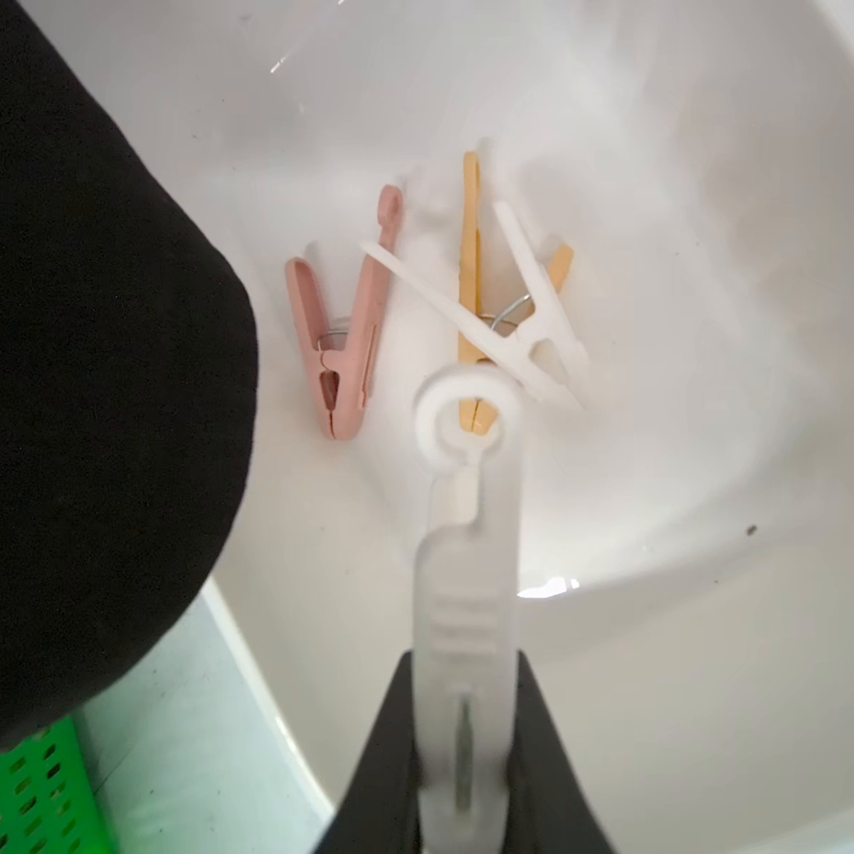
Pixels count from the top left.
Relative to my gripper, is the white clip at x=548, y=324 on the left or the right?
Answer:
right
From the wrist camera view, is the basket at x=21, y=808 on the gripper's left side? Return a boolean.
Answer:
true
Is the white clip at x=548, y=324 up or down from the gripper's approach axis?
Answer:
up
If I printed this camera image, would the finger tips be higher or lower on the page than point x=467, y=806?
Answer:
higher
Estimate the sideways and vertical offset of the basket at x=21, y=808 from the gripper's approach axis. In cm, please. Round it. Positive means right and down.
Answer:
-17, 12
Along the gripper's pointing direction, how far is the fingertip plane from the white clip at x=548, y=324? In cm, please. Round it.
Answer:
8
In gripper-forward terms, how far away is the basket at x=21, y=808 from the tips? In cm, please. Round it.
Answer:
3
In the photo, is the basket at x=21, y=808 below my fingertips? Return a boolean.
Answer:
true
